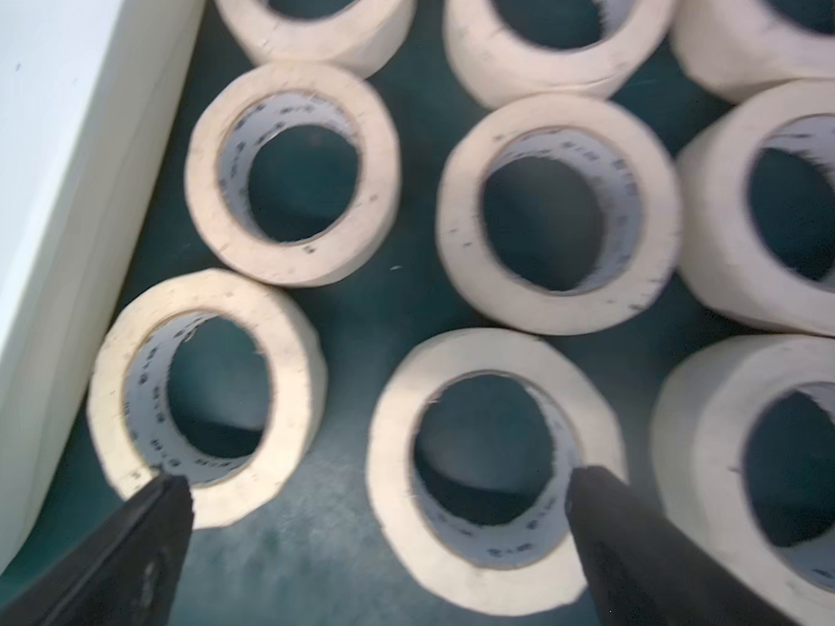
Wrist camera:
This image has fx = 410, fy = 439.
Operator: From where the fingers are now, what move reaches the art tape seen at (463,225)? Give all three directions. (in cm)
Robot: right by 4.7 / up by 1.6 / forward by 14.0
